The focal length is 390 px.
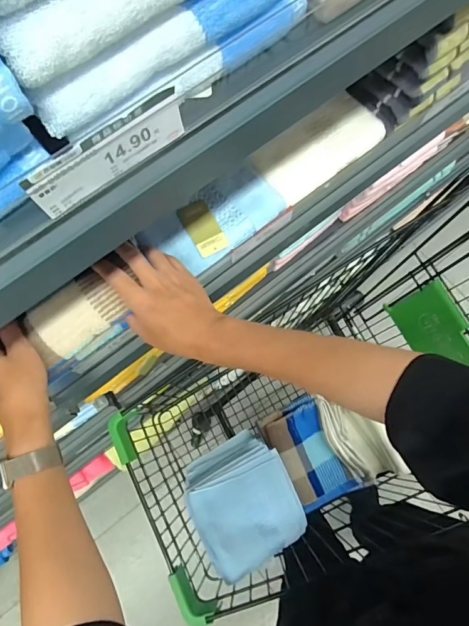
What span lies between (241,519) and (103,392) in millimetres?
350

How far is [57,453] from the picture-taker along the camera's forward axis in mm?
375

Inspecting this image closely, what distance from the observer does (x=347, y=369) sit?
0.341 metres

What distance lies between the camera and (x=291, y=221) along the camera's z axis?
535 millimetres

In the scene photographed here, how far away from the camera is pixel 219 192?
0.518m

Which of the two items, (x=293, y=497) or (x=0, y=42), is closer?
(x=0, y=42)

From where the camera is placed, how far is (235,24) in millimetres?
226

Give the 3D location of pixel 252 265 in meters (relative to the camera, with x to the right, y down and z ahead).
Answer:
(0.025, -0.067, 0.543)

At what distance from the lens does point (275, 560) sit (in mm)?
705

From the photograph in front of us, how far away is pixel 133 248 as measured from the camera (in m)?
0.414

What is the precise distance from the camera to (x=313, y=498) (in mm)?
868

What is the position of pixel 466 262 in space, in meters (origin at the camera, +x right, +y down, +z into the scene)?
(0.430, -0.093, 0.715)

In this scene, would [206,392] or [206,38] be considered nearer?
[206,38]

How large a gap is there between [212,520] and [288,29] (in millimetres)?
728

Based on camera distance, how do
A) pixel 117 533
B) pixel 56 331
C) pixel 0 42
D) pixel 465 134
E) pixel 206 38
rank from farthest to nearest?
pixel 117 533
pixel 465 134
pixel 56 331
pixel 206 38
pixel 0 42

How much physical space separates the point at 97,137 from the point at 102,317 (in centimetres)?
23.9

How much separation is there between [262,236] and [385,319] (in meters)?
0.573

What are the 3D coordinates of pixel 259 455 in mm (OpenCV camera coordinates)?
(51, 290, 790)

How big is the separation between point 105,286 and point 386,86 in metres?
0.443

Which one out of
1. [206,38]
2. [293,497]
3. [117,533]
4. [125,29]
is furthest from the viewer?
[117,533]

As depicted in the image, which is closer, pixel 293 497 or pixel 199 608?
pixel 199 608

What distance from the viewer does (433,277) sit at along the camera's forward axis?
78.4 centimetres

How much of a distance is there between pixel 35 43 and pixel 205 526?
2.404ft
